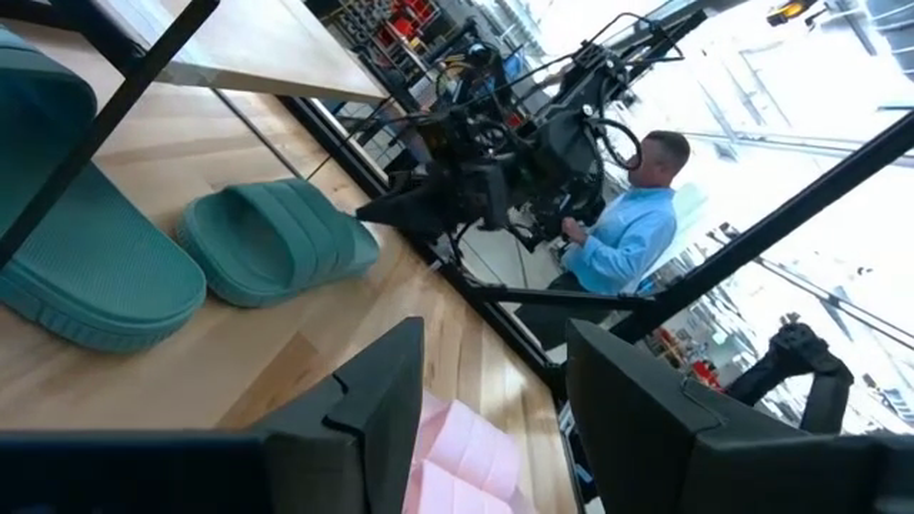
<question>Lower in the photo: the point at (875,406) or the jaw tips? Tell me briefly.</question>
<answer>In the photo, the point at (875,406) appears lower than the jaw tips.</answer>
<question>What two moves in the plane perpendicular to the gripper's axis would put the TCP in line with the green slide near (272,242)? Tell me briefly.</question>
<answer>It's 0.142 m left and 0.042 m down.</answer>
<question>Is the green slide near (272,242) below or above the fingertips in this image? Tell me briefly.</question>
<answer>The green slide near (272,242) appears above the fingertips in the image.</answer>
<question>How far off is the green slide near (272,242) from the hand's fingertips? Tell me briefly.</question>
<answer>Estimated at 0.256 m.</answer>
